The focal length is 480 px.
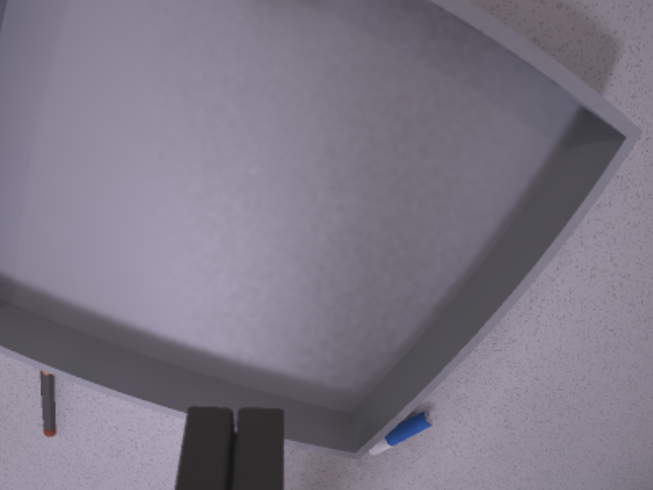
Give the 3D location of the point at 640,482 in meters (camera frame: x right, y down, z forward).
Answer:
(0.384, 0.290, 0.444)

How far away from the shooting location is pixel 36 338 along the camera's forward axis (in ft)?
0.643

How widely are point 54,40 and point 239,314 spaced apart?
0.456ft

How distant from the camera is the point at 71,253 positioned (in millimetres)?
187

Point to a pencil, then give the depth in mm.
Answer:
(48, 402), 240 mm

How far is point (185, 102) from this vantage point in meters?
0.154

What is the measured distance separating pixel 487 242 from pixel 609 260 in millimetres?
81

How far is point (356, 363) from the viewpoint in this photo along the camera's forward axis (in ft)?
0.784

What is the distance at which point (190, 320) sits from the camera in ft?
0.700

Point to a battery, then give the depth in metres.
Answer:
[404, 432], 0.273 metres

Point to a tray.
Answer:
(237, 149)

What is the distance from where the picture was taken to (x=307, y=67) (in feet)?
0.497

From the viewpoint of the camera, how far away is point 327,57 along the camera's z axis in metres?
0.150

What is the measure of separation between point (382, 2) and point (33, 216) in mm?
161

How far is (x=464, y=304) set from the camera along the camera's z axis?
209mm

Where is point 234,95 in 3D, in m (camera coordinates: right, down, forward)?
(-0.031, -0.051, 0.155)
